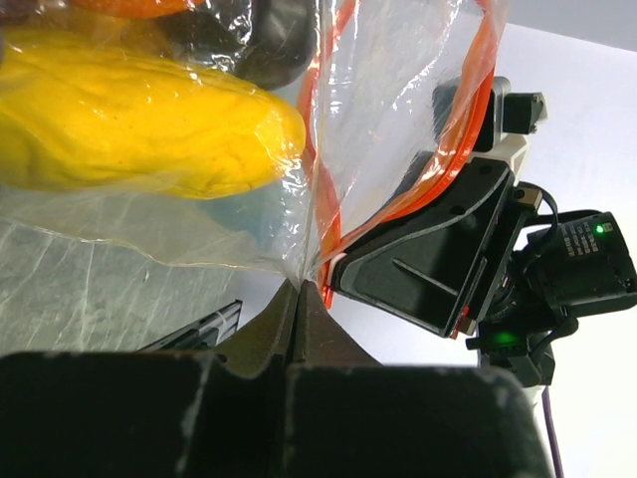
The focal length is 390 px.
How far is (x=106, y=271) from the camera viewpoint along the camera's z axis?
0.926 ft

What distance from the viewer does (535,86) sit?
0.795 m

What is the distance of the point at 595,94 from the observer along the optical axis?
30.94 inches

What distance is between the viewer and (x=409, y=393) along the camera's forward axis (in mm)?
32

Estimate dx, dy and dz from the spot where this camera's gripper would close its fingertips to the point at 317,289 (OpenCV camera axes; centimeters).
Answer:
(0.6, -0.2, -1.8)

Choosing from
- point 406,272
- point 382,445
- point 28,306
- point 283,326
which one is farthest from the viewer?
point 28,306

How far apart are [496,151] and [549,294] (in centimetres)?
10.3

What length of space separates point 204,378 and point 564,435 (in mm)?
948

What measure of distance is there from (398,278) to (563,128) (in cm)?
80.4

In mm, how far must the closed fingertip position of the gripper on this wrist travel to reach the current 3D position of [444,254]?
95

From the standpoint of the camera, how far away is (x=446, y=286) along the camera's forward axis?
0.205m

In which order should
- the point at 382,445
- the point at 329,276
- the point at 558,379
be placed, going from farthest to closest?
the point at 558,379 → the point at 329,276 → the point at 382,445

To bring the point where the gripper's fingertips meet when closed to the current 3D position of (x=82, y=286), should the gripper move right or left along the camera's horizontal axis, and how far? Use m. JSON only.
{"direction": "left", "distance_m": 0.150}

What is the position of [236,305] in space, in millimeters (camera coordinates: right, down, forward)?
(-165, 130, 796)

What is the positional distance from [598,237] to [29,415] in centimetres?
29.5

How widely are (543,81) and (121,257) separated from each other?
0.864 metres

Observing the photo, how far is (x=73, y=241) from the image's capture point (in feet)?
0.774

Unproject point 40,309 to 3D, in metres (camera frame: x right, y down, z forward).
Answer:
(-0.160, 0.039, 0.222)

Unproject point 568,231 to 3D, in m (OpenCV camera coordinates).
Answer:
(0.167, -0.007, 0.256)

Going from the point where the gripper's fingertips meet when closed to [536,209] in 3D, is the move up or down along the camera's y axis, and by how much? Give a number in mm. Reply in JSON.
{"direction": "up", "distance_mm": 35}

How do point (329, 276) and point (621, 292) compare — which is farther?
point (621, 292)

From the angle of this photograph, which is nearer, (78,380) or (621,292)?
(78,380)

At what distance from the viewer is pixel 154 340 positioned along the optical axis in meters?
0.404

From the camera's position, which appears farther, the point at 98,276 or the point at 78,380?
the point at 98,276

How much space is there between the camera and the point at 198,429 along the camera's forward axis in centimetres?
3.6

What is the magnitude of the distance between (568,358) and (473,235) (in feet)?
2.358

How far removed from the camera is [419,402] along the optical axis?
0.031 metres
